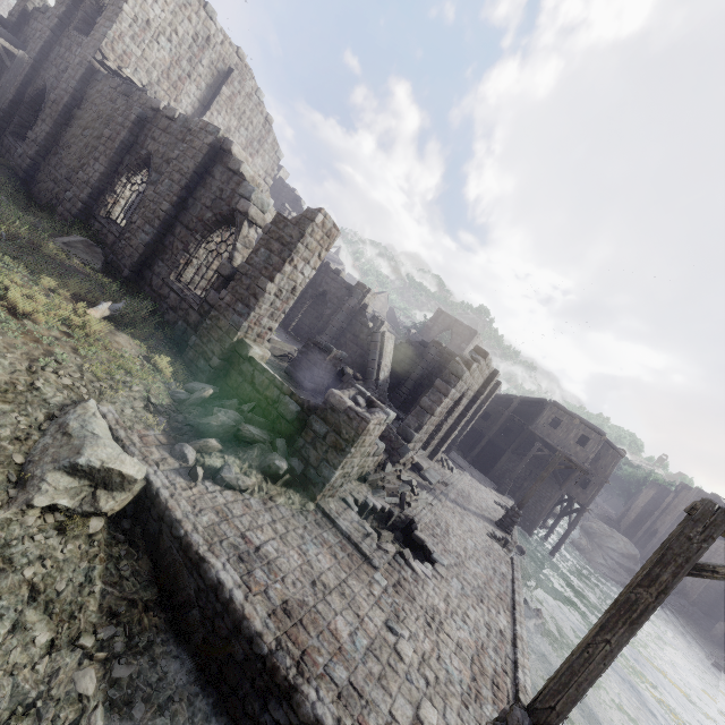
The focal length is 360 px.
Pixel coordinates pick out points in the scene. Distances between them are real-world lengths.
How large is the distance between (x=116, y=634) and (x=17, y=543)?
5.35ft

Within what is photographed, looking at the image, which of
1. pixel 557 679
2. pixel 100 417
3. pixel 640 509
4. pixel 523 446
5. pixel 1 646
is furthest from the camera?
pixel 640 509

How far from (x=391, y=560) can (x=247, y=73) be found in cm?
2594

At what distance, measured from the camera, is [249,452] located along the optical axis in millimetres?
8008

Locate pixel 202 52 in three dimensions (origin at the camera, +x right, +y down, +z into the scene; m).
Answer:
(-8.37, -16.17, 18.92)

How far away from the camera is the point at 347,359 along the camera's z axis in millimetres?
25062

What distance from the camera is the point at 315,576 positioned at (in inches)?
255

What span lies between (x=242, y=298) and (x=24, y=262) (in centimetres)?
497

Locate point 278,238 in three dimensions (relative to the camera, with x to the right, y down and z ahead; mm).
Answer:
(-2401, -3529, 10312)

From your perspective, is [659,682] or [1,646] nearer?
[1,646]

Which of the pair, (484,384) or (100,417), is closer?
(100,417)

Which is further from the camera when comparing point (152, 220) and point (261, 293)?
point (152, 220)

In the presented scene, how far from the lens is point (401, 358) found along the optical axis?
28.9 m

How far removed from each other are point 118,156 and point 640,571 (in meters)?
19.5

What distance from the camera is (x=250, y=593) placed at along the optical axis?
528cm

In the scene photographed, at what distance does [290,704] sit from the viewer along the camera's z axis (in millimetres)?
4352

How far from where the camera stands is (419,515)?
12.1 m

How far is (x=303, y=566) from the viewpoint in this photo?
21.2ft

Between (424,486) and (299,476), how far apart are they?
8794 mm

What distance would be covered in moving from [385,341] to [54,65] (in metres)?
22.0

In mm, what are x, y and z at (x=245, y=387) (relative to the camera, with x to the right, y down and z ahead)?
(-3292, 716, 10180)

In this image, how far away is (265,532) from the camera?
261 inches

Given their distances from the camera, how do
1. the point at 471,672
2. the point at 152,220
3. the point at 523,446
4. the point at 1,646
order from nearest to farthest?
the point at 1,646, the point at 471,672, the point at 152,220, the point at 523,446
